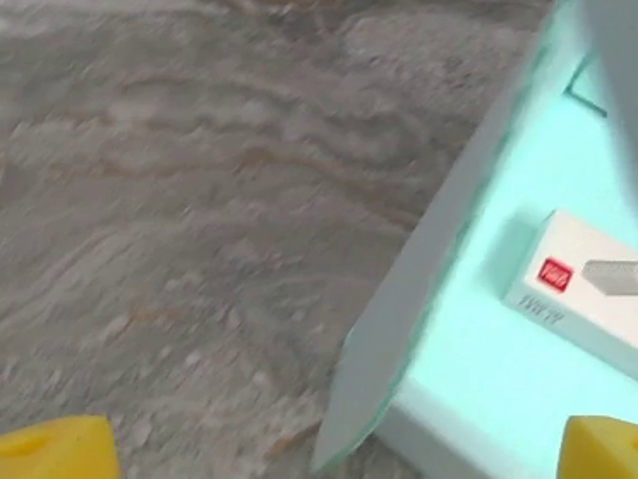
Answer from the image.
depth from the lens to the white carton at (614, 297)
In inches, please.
Approximately 7.5 in.
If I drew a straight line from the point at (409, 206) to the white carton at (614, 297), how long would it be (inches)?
About 2.6 in apart.
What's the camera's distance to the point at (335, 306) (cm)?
19.8 cm or so.
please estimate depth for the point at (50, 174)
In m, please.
Depth: 0.205 m.
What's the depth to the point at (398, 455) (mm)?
That's 180 mm.
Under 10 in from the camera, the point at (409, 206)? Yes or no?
yes
